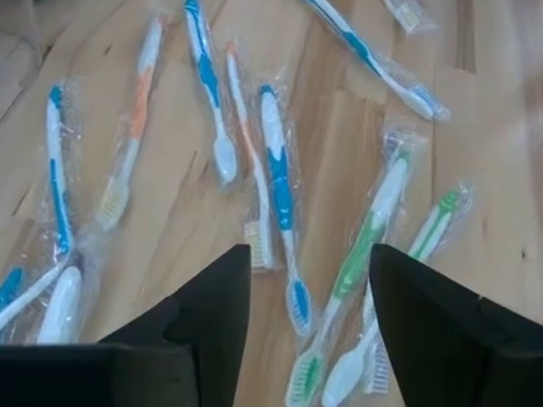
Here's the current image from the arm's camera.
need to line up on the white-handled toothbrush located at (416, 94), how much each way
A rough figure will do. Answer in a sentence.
Go 11 centimeters to the right and 1 centimeter up.
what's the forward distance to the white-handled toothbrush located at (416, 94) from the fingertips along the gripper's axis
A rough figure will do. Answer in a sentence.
That'd be 26 centimeters.
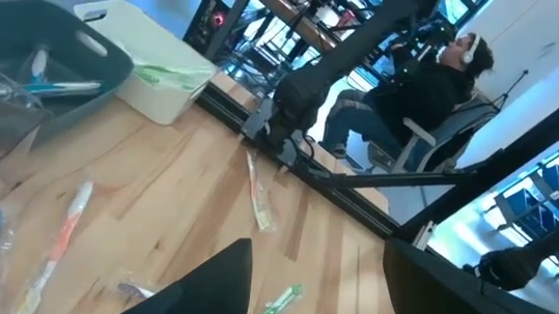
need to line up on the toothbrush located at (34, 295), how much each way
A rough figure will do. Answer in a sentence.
Go 24 centimeters to the left and 14 centimeters down.
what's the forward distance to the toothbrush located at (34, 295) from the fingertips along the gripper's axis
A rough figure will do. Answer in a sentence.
That'd be 15 centimeters.
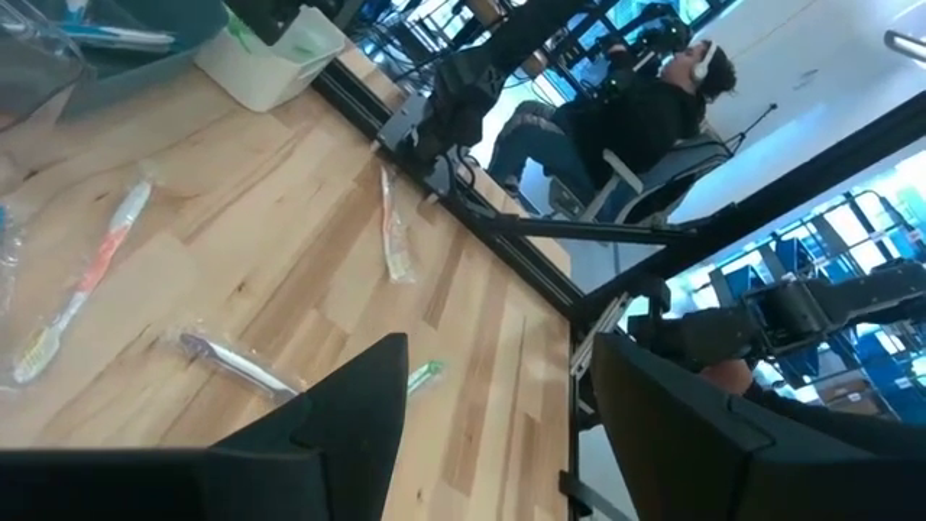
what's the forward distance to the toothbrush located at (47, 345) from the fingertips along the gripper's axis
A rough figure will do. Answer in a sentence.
That'd be 15 centimeters.
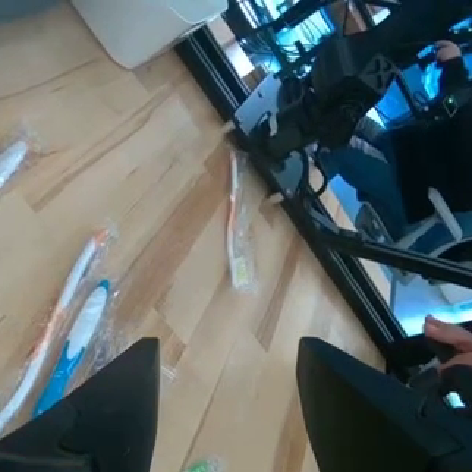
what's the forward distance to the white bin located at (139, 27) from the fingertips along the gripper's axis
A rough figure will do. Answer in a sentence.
That'd be 37 centimeters.
